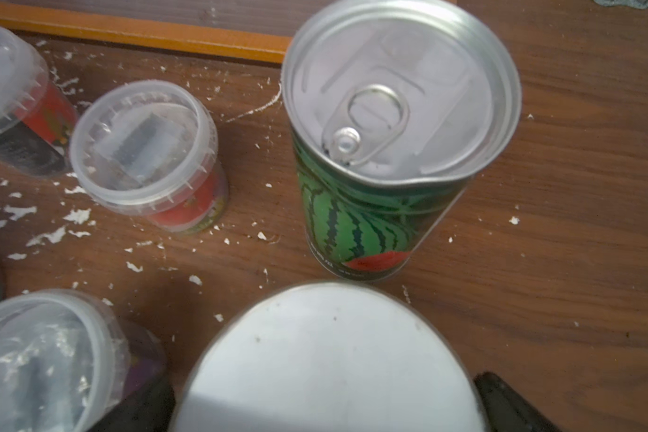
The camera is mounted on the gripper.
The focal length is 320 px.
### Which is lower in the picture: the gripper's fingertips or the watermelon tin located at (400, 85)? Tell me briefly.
The gripper's fingertips are lower in the picture.

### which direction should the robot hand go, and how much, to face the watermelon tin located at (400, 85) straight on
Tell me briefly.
25 millimeters to the right and 77 millimeters up.

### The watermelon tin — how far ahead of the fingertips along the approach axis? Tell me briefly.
Approximately 46 millimeters.

